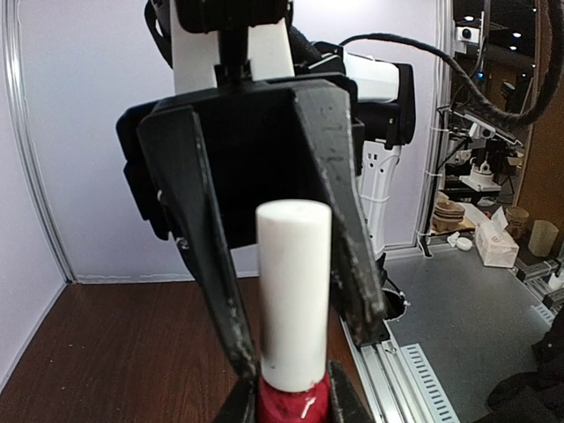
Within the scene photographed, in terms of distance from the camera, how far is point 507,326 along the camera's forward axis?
0.48 m

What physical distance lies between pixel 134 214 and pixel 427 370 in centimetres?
71.3

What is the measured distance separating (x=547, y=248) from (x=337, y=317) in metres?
2.49

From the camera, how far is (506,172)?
3348 mm

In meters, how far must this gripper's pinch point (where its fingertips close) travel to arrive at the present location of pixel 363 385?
0.41

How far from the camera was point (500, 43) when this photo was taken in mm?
3102

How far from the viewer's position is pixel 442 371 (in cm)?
42.3

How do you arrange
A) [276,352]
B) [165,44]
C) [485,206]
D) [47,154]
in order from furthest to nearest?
[485,206] > [47,154] > [165,44] > [276,352]

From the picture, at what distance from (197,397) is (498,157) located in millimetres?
4256

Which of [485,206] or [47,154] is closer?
[47,154]

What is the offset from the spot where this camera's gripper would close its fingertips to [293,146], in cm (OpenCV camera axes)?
(0.0, -8.1, 1.6)

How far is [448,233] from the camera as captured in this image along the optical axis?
82.6cm

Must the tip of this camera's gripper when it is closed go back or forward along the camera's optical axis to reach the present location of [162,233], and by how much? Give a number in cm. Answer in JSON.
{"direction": "forward", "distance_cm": 4.2}

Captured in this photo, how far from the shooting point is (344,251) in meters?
0.07

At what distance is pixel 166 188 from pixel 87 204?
737mm

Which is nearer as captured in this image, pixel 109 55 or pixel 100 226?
pixel 109 55

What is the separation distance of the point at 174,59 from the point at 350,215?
136 mm

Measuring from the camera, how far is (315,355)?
0.209 feet

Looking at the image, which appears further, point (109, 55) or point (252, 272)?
point (252, 272)

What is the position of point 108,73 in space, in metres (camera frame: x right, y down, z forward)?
(-0.398, -0.323, 0.516)

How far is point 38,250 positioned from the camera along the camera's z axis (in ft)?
1.91

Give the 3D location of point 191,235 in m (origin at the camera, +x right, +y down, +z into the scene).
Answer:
(-0.023, 0.004, 0.066)

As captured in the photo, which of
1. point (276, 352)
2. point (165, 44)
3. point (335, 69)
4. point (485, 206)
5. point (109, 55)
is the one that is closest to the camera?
point (276, 352)

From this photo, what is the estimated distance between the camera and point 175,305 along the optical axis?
2.005 ft

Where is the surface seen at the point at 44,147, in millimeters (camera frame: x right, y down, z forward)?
(-618, -183, 557)

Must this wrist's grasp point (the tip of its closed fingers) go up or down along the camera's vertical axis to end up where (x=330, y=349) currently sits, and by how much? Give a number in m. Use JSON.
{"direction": "down", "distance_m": 0.180}

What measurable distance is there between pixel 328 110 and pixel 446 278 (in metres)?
0.70
